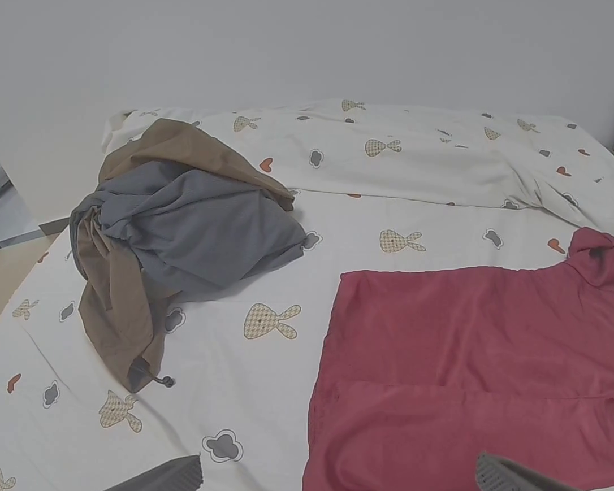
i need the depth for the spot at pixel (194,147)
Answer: 0.404 meters
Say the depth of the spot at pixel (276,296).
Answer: 0.440 meters
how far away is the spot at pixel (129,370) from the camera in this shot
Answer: 0.343 meters
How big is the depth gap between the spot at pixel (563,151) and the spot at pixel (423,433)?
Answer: 0.470 meters
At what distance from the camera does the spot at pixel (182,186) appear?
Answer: 0.393 meters
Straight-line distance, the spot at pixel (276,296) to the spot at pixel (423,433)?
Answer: 0.281 meters
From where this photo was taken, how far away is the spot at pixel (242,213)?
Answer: 0.440 meters
